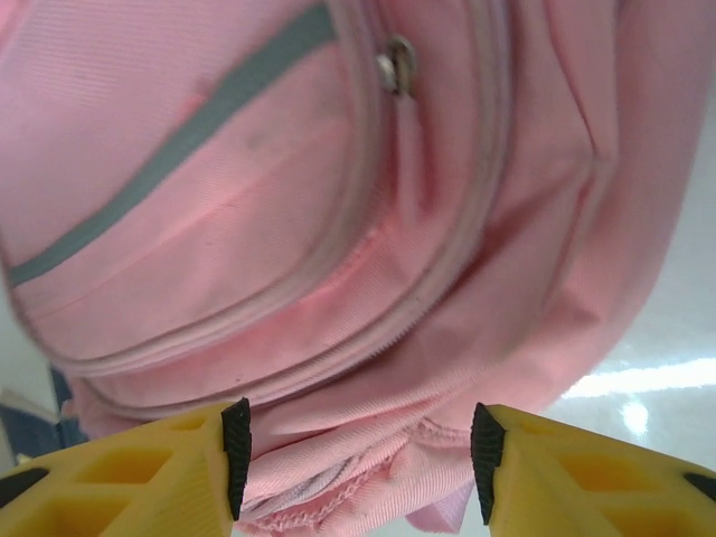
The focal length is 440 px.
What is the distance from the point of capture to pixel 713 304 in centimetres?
15.6

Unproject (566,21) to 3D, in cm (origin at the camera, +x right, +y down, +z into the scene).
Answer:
(6.2, -7.2, 12.7)

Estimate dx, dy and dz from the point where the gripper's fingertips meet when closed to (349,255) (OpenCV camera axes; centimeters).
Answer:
(-0.3, -3.8, 5.4)

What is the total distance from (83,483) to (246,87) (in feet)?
0.401

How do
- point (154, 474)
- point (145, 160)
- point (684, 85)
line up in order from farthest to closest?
1. point (145, 160)
2. point (684, 85)
3. point (154, 474)

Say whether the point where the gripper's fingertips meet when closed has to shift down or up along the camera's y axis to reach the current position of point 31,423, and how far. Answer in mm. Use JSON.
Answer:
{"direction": "down", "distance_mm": 147}

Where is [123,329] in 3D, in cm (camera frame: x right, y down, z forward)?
(-10.0, 2.6, 18.8)

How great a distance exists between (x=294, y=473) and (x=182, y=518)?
0.104m

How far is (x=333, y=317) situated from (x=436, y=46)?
0.091m

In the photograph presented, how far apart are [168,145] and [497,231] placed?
0.122 meters

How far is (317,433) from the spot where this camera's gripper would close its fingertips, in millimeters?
73

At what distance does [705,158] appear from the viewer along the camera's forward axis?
145 millimetres

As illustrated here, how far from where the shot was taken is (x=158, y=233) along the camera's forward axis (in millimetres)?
174

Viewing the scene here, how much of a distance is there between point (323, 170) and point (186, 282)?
7.3cm

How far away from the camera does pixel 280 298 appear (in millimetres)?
154

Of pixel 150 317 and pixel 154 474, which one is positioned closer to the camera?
pixel 154 474

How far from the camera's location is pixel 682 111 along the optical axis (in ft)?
0.441

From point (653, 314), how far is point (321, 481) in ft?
0.464

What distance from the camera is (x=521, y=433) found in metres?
0.076

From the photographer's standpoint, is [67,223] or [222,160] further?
[67,223]

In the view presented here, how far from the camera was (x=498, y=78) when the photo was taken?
128mm

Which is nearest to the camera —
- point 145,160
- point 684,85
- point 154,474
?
point 154,474

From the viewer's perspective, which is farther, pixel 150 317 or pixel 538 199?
pixel 150 317

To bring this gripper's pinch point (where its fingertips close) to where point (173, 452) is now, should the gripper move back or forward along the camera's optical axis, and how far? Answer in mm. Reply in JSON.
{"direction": "back", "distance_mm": 24}

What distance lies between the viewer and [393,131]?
0.456 feet

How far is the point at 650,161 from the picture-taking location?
0.138 metres

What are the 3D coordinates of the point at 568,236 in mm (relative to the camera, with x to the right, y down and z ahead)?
(67, -10, 138)
